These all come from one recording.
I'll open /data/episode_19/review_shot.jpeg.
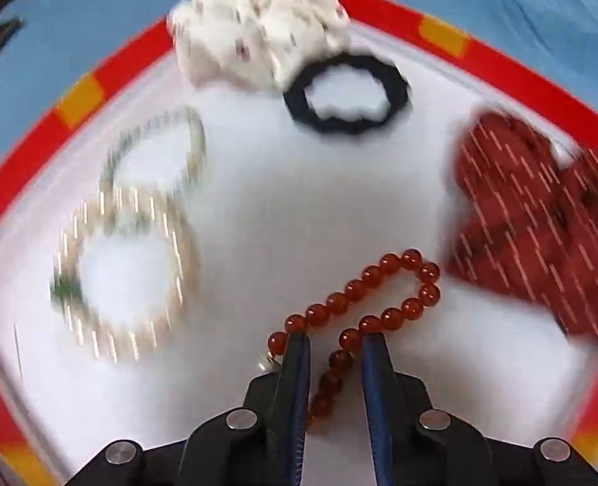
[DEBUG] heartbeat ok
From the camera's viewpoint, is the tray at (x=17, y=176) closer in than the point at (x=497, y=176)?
Nope
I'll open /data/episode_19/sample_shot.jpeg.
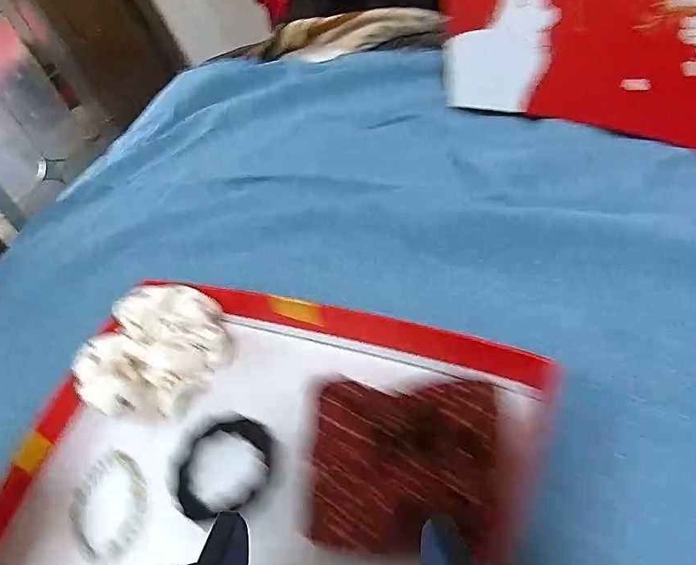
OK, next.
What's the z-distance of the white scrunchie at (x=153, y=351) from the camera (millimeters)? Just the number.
259
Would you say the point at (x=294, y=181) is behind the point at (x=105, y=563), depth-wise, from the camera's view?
Yep
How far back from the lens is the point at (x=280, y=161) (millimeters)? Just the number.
443
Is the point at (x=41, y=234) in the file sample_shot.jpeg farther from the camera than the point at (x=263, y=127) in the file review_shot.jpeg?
Yep
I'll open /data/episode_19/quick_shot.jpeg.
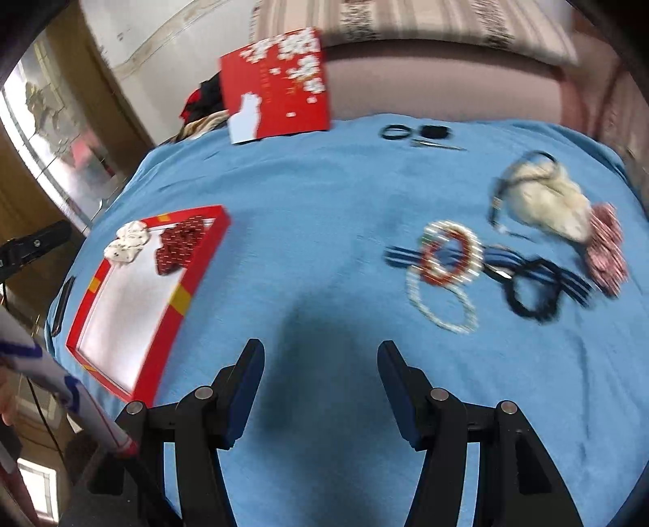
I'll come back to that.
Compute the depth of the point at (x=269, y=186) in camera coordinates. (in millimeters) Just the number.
343
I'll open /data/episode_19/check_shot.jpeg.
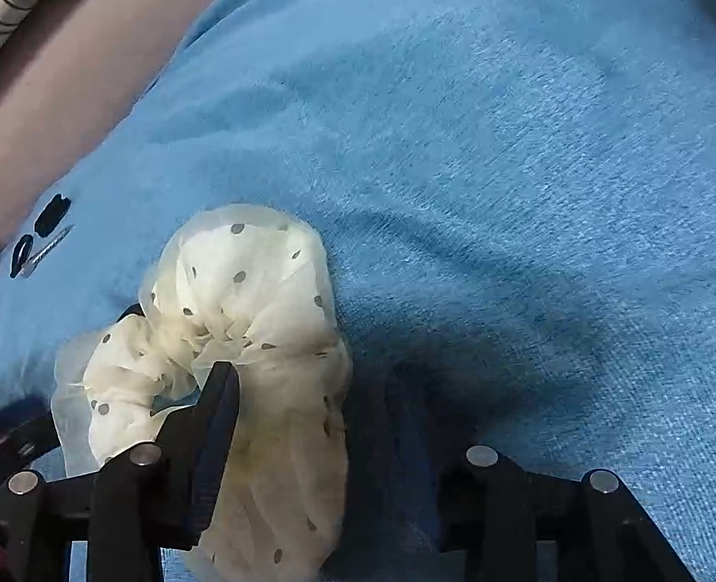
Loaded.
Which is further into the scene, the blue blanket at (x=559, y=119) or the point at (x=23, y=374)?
point at (x=23, y=374)
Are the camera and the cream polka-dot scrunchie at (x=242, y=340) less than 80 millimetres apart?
Nope
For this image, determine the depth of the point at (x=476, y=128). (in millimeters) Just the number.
147
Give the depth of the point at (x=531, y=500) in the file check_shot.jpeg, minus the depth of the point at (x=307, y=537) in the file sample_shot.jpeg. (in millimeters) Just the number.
-120
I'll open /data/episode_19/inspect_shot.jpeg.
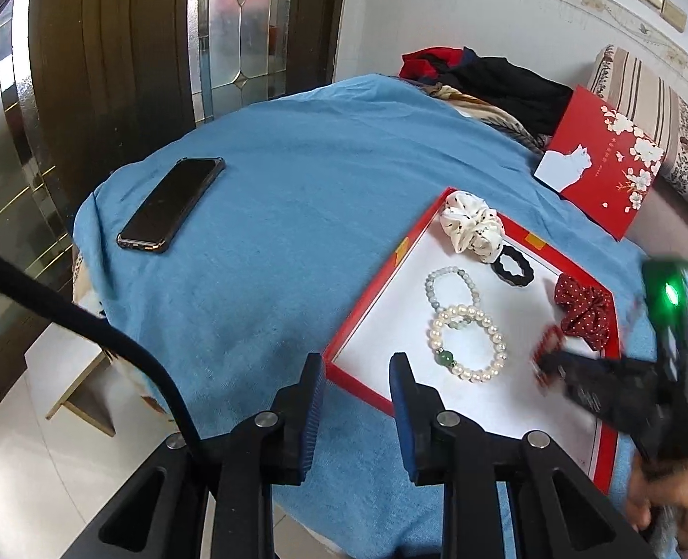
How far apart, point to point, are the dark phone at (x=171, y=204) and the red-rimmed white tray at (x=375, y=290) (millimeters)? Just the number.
250
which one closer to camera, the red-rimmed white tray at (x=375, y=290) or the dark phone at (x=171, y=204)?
red-rimmed white tray
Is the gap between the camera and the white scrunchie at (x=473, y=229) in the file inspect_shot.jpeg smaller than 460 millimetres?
Yep
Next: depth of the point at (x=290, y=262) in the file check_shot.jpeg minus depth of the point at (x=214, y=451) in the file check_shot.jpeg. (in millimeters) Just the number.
39
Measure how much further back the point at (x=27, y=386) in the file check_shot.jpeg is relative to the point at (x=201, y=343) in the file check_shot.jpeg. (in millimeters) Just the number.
120
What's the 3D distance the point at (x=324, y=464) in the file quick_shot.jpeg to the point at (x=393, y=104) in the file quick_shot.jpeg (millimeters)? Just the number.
601
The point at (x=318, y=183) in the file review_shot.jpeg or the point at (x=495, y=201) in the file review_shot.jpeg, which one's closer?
point at (x=495, y=201) in the file review_shot.jpeg
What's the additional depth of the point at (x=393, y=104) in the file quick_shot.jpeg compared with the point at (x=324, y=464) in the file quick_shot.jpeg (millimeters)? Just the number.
282
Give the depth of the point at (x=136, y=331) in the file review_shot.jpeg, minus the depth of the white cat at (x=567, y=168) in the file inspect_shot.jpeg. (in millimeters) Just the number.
-293
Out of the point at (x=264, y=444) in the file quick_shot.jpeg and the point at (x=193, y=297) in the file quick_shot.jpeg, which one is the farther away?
point at (x=193, y=297) in the file quick_shot.jpeg
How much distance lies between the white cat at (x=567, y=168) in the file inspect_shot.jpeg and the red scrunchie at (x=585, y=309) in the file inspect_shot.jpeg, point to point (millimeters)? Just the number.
365
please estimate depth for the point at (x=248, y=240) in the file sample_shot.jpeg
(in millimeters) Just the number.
367
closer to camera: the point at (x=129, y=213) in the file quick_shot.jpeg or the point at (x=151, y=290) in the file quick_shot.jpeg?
point at (x=151, y=290) in the file quick_shot.jpeg
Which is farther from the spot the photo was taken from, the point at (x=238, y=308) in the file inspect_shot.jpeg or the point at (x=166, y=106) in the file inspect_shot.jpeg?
point at (x=166, y=106) in the file inspect_shot.jpeg
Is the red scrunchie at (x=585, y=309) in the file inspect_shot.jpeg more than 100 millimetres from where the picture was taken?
Yep
